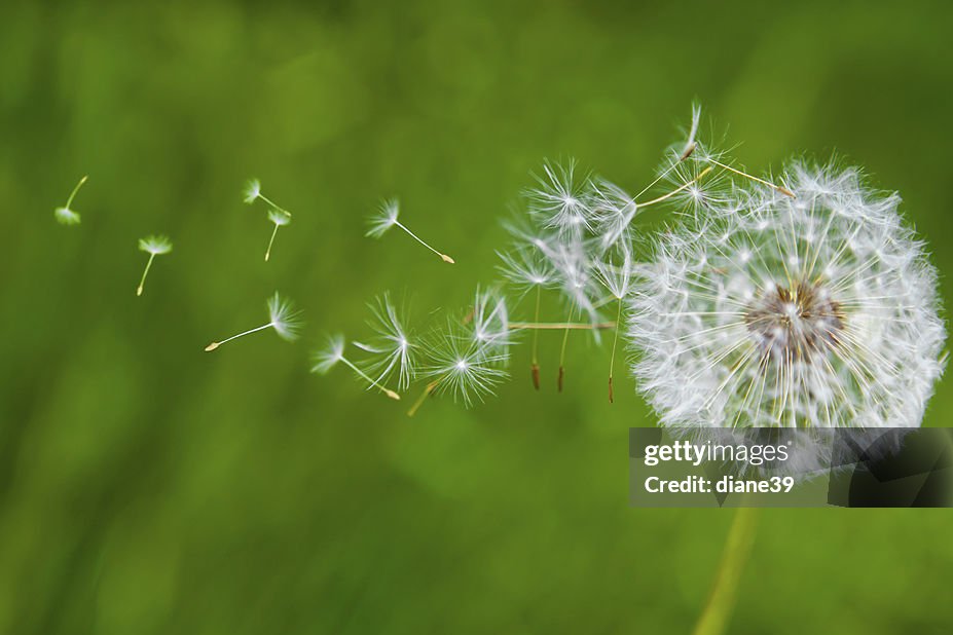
How much is the distance from the spot at column 255, row 195 to the brown center of seedhead at column 795, row 322? Round it. Answer: 3 inches.
Is the white dandelion puff at column 790, row 313 farther from the camera than the spot at column 255, row 195, or is it the other way around? Answer: The spot at column 255, row 195.
I'd like the distance from the camera to the brown center of seedhead. Round it. Answer: 4 inches.
What distance separates the spot at column 0, row 524 from the camera? Round it. Answer: 5 inches.
How far does the camera sit from the spot at column 783, row 342? Round it. Answer: 4 inches.
Give me the range from the camera to the spot at column 651, row 549. Round it. Answer: 5 inches.
How much distance lies between the spot at column 0, row 524 and the spot at column 651, row 549, point to point? Round it. Answer: 4 inches.
